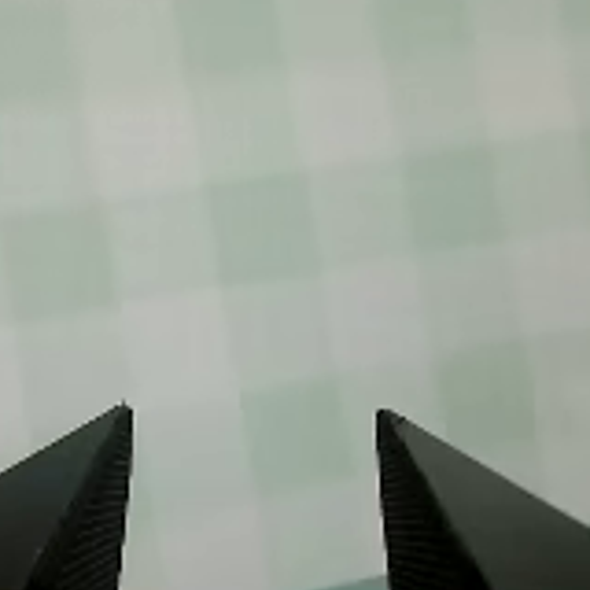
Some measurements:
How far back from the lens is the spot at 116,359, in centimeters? About 32.3 cm.
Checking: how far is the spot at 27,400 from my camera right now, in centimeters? Somewhere near 31.7 cm.
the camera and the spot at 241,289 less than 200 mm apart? No
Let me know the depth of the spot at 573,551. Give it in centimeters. Looks like 7.8 cm.
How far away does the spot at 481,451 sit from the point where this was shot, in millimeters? Its depth is about 351 mm.
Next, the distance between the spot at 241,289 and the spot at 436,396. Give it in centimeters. Somewhere around 8.8 cm.
